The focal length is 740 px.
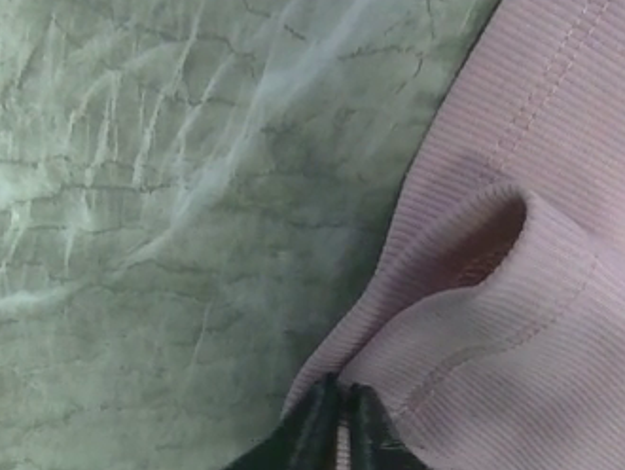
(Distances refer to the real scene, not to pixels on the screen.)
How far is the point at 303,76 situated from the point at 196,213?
3.0 cm

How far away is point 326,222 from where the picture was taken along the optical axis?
0.142 metres

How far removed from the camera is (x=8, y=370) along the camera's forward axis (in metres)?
0.136

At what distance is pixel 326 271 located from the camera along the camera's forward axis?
0.480 feet

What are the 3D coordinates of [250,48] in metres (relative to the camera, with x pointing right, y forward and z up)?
(-0.010, 0.127, 0.030)

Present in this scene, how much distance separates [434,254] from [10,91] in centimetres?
7.6

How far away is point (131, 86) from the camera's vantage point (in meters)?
0.124

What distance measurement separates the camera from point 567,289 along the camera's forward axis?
0.415 feet

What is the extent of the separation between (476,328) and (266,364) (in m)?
0.044

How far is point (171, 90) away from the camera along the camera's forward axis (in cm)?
12.6

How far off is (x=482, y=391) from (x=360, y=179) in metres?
0.048

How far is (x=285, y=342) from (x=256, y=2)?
0.064 metres

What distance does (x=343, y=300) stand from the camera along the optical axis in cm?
15.0

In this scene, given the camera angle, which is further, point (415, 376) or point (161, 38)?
point (415, 376)

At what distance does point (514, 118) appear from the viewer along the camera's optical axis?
138 millimetres

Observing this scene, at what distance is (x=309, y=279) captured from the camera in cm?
14.6

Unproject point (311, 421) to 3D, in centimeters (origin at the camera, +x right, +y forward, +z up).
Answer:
(0.0, 11.5, -2.9)

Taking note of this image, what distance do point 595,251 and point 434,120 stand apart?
3.8 centimetres

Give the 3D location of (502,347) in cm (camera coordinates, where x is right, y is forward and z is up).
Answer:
(3.6, 13.5, -2.1)
